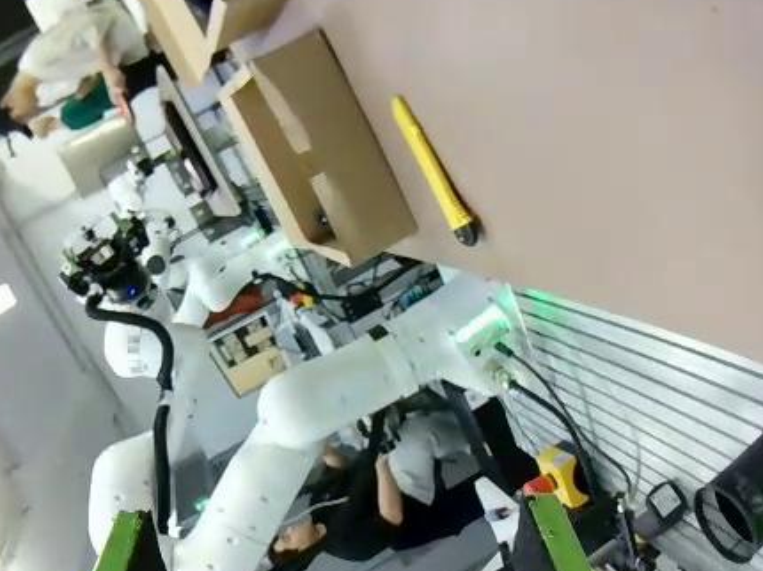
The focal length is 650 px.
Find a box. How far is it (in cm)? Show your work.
Position in the image: (307, 139)
Edge pixels: (265, 56), (366, 257)
Size in pixels = √((366 − 265)² + (257 − 56)²) = 225 px
Actual size ≈ 23.4 cm
Distance = focal length × actual size / size in pixels = 650 × 23.4 / 225 = 67.6 cm
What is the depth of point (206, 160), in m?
2.232
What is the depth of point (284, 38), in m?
0.721
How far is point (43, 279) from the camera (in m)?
6.095
